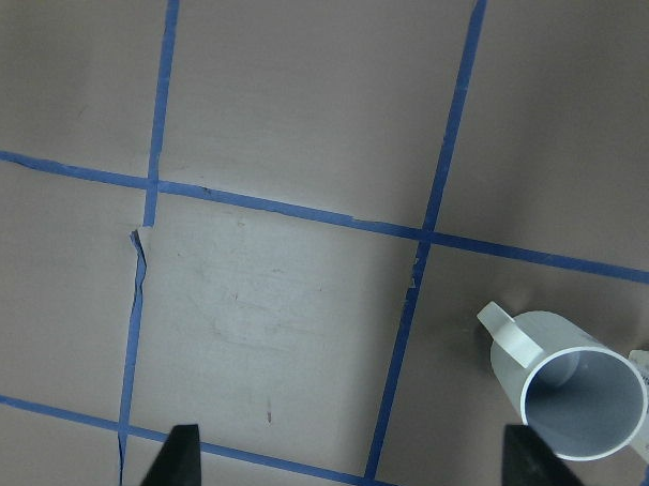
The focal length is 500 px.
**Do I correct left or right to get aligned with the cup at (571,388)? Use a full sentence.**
To reach the cup at (571,388), the hand has to go right.

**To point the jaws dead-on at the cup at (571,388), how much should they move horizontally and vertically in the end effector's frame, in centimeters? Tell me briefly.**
Shift 20.6 cm right and 7.9 cm down.

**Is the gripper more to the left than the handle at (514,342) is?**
yes

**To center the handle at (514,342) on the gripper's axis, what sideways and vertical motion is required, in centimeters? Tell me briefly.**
Go 13.0 cm right and 2.2 cm down.

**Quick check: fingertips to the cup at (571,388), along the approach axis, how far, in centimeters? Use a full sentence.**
The forward offset of the cup at (571,388) from the gripper's fingertips along the gripper's pointing direction is 25.0 cm.

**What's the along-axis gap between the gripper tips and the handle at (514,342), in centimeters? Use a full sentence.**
The fingertips would draw even with the handle at (514,342) after a forward move of 18.6 cm.

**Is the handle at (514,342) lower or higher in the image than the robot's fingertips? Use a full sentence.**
In the image, the handle at (514,342) appears higher than the robot's fingertips.

